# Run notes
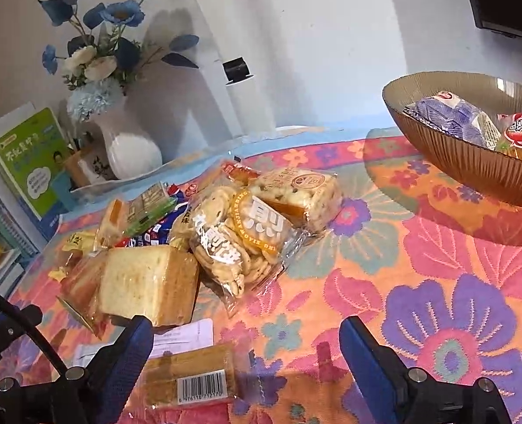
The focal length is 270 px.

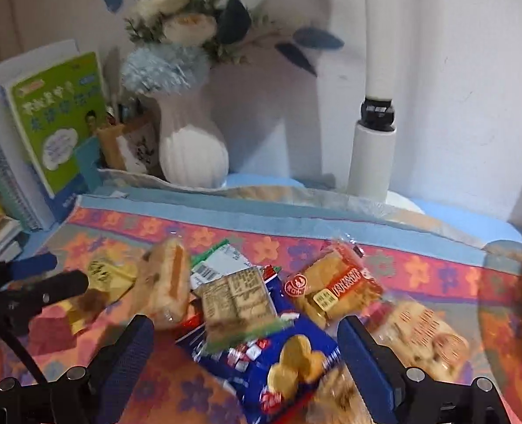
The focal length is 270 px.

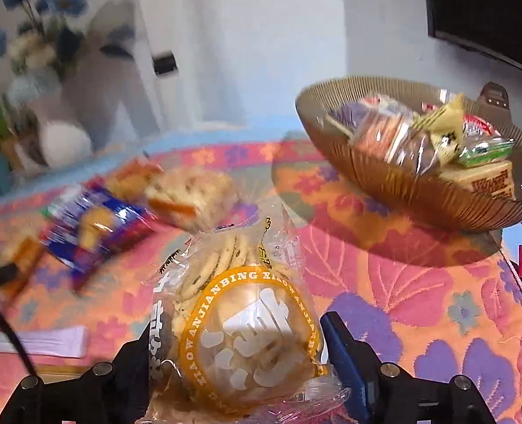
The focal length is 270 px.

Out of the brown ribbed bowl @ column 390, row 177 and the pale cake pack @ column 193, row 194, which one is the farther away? The pale cake pack
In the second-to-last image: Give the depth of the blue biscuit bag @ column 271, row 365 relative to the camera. 0.145 m
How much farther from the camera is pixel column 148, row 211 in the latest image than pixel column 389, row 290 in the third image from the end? 0.078 m
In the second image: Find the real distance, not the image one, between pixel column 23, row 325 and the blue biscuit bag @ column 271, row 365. 0.156 m
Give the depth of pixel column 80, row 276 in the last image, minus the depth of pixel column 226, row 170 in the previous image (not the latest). -0.181 m
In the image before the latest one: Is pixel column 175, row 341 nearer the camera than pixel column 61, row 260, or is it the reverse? Pixel column 175, row 341
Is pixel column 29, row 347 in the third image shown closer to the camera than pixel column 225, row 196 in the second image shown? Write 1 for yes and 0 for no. 1
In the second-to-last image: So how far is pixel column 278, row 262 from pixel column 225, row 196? 0.123 m
